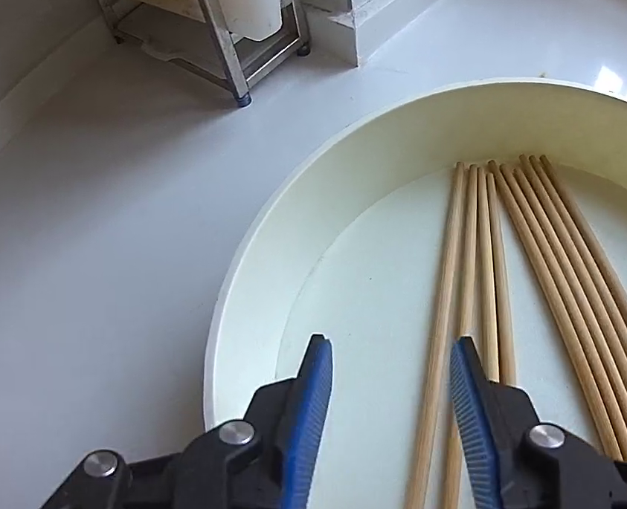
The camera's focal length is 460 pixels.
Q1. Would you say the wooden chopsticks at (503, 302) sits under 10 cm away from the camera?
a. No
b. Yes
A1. a

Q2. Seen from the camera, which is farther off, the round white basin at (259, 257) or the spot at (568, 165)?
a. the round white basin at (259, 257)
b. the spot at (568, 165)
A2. b

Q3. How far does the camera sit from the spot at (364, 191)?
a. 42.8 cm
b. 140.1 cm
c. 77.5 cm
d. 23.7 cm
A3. d

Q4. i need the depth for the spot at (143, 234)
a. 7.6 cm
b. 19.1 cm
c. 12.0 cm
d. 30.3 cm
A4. d

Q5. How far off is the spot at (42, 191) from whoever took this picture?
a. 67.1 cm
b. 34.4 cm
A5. b

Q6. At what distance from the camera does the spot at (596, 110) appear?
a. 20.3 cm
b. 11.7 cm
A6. a

